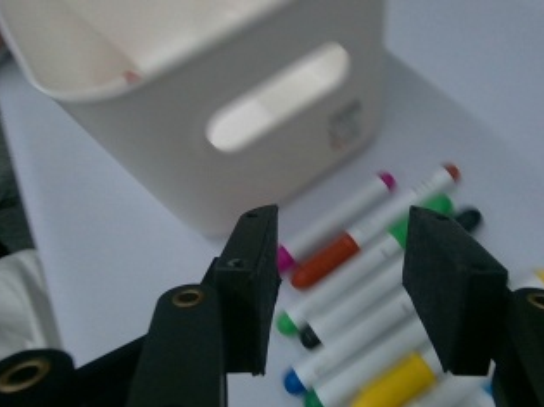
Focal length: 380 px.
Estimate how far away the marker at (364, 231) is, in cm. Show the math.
Actual span ≈ 13.5 cm
Opposite edges: (292, 283), (455, 167)
Apparent span = √((455 - 292)² + (283 - 167)²) = 200 px
Depth = focal length · actual span / apparent span = 380 · 13.5 / 200 = 25.6 cm
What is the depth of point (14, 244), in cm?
116.1
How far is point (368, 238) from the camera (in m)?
0.24
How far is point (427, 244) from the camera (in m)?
0.09
